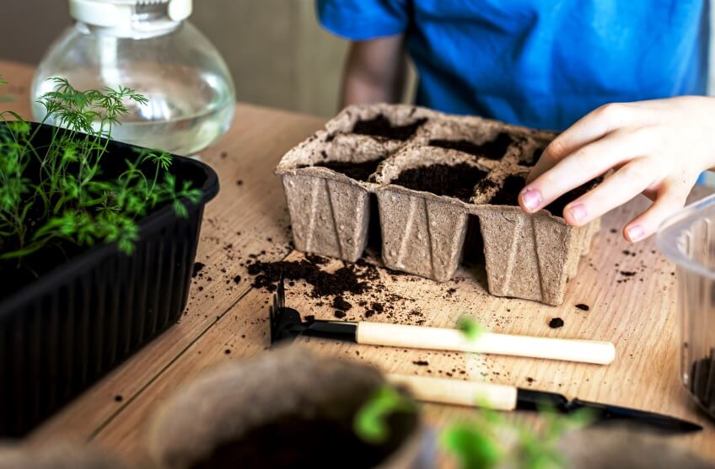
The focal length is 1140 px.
The biodegradable seed pot at x=432, y=198, length end to end? Don't use digits.
Answer:
fifteen centimetres
Tell me which of the green sprout at x=380, y=413 and the biodegradable seed pot at x=432, y=198 sits nearer to the lens.
Answer:
the green sprout
